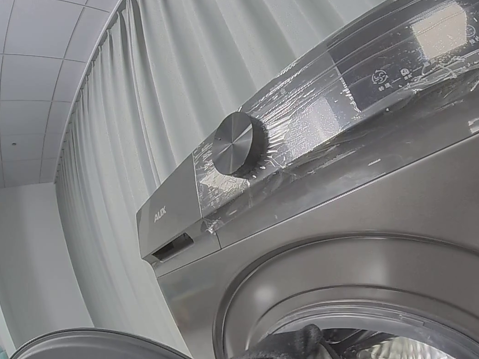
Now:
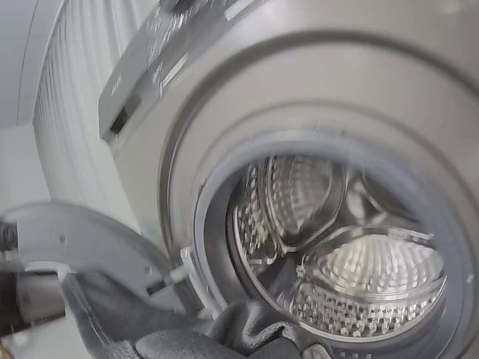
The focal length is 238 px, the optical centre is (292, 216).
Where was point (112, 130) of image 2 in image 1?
[155, 256]
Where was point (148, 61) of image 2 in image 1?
[202, 210]
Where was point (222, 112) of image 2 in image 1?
[288, 279]
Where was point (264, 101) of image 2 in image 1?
[335, 280]
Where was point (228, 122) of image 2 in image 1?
[295, 289]
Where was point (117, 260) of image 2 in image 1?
out of view
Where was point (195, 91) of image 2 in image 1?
[257, 256]
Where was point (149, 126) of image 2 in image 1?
[202, 270]
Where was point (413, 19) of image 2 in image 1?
out of view
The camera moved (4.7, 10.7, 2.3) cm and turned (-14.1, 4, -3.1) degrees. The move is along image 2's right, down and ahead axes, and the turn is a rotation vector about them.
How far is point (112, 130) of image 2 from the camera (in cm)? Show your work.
Match in image 1: (155, 256)
Lens distortion: too large to triangulate
Depth ≈ 31.4 cm
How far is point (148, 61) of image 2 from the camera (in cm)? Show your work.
Match in image 1: (202, 210)
Lens distortion: too large to triangulate
Depth ≈ 22.0 cm
